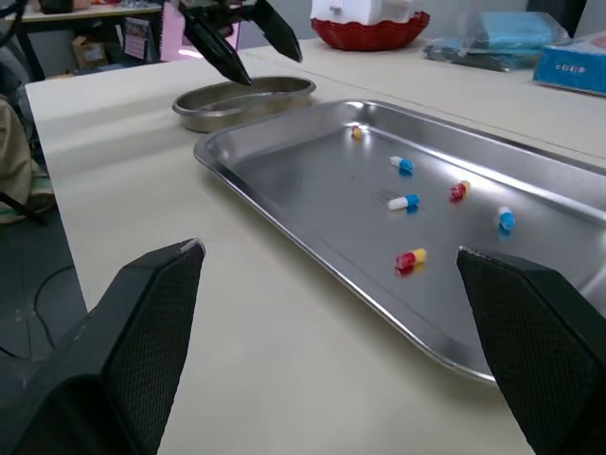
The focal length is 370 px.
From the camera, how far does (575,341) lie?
60 millimetres

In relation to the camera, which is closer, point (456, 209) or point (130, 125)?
point (456, 209)

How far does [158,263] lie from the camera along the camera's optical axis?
75mm

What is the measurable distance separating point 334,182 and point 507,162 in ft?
0.461

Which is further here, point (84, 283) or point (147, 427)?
point (84, 283)

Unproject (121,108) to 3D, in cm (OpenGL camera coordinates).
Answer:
(-24.9, 16.7, -50.2)

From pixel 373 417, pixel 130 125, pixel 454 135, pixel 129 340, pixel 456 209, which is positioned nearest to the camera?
pixel 129 340

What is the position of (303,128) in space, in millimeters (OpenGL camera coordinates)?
(-1, 102, -369)

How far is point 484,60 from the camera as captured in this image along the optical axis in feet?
2.027

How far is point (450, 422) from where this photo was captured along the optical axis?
0.456 ft

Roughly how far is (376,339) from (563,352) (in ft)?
0.379

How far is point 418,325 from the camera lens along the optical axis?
0.158 m

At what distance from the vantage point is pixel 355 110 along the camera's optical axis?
39.1 cm

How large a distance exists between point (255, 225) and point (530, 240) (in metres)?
0.180

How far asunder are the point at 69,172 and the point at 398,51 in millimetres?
680

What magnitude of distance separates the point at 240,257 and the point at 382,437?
0.129 m

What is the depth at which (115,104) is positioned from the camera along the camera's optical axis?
1.708ft

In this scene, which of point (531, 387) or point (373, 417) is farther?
point (373, 417)

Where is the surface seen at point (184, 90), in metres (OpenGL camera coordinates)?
(-0.183, 0.213, -0.561)

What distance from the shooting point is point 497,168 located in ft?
1.001

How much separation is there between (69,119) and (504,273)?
1.781 feet

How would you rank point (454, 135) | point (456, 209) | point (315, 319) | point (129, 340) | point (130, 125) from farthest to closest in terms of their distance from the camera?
point (130, 125) → point (454, 135) → point (456, 209) → point (315, 319) → point (129, 340)

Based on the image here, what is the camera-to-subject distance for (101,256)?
0.237m
